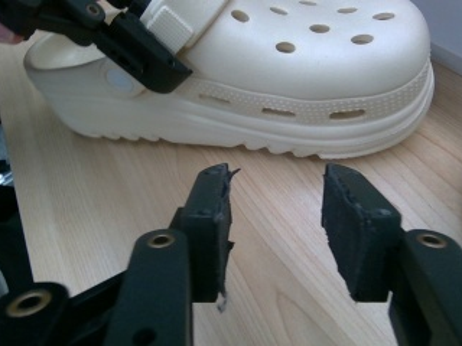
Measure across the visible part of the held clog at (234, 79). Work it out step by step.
Physical size ≈ 25.7 cm
Opposite edges: (29, 79), (433, 79)
Size in the image = 433 − 29 = 404 px
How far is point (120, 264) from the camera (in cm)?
19.5
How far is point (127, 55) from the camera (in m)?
0.150
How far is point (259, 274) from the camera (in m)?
0.173
